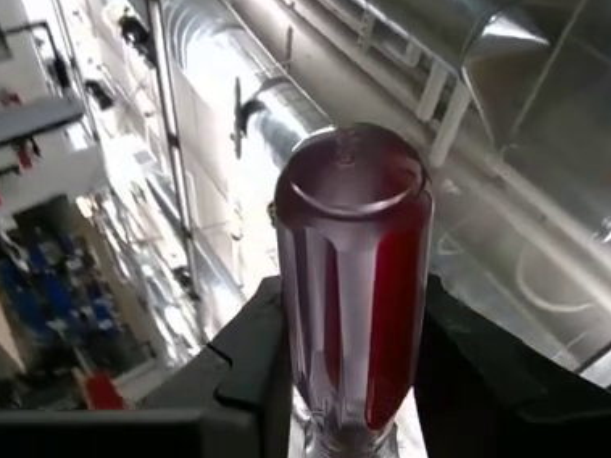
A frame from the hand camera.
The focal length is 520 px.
For the surface at <320, 144> and the surface at <563, 315>, which is farther from the camera?
=> The surface at <563, 315>
For the surface at <321, 91> and the surface at <124, 150>, which is farther from the camera?
=> The surface at <124, 150>
For the surface at <321, 305> and the surface at <392, 104>, which is farther from the camera?
=> The surface at <392, 104>
Report the depth value at the surface at <521, 136>. (Unit: centimeters)
=> 157 cm
